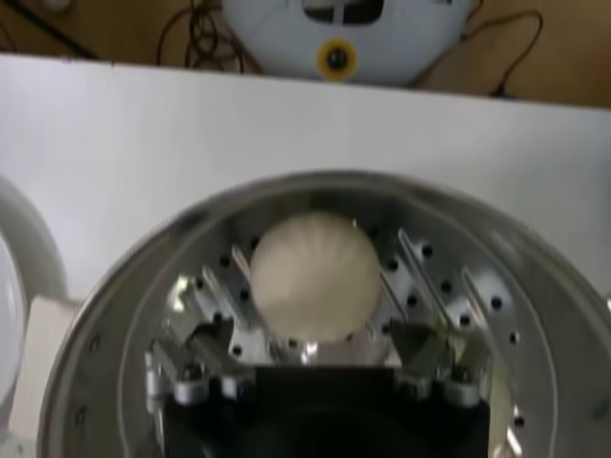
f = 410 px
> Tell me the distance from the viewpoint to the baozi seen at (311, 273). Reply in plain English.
Roughly 0.215 metres from the viewpoint.
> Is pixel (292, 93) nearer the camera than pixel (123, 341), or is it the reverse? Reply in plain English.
Looks like pixel (123, 341).
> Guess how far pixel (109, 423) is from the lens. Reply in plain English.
The camera is 0.255 metres from pixel (109, 423).
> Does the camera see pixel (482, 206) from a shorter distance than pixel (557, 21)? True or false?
true
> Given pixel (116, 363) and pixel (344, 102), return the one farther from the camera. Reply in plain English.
The farther one is pixel (344, 102).
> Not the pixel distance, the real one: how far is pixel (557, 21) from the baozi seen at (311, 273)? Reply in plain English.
Close to 1.247 metres.
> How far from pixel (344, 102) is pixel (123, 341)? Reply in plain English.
Approximately 0.288 metres.
